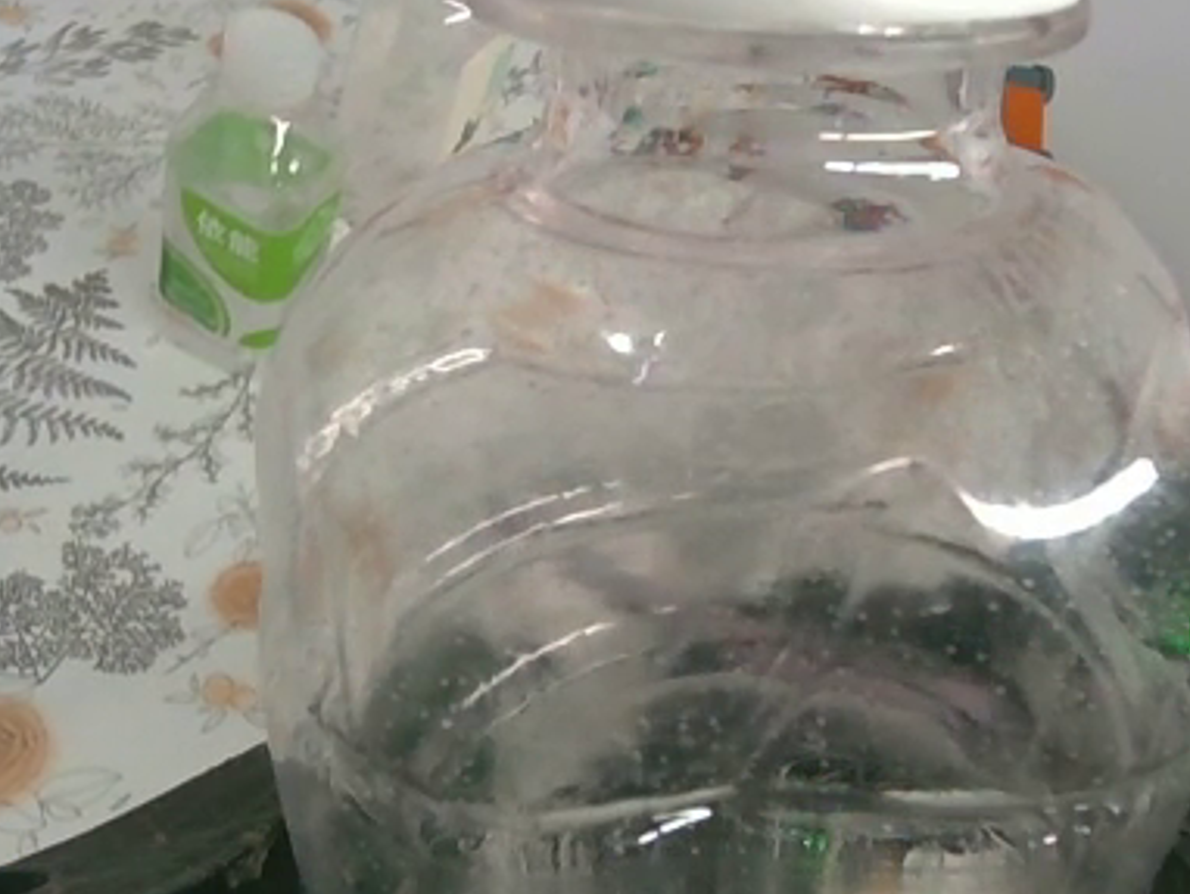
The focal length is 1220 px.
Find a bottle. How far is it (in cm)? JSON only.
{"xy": [253, 169], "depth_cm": 45.2}
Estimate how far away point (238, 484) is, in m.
0.507
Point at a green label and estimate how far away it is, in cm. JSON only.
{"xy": [185, 288], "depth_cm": 50.0}
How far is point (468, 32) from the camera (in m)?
0.516
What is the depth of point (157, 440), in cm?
50.3
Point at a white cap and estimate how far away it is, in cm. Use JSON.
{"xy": [275, 54], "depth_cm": 42.8}
